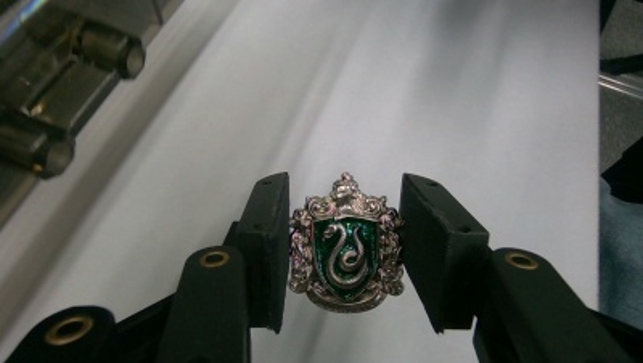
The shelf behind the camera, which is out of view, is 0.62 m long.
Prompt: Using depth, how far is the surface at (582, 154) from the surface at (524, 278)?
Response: 16.2 cm

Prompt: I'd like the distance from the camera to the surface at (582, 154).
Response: 18.4 cm

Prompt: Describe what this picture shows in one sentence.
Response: A black two-fingered gripper holds an ornate silver crest with a green shield and a silver snake above a white surface.

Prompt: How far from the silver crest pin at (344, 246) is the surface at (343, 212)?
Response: 0.8 cm

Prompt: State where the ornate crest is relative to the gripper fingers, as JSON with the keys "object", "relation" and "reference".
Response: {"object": "ornate crest", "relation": "between", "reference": "gripper fingers"}

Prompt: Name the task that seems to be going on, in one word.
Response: Grasping

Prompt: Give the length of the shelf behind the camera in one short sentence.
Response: The shelf behind the camera is 0.62 m long.

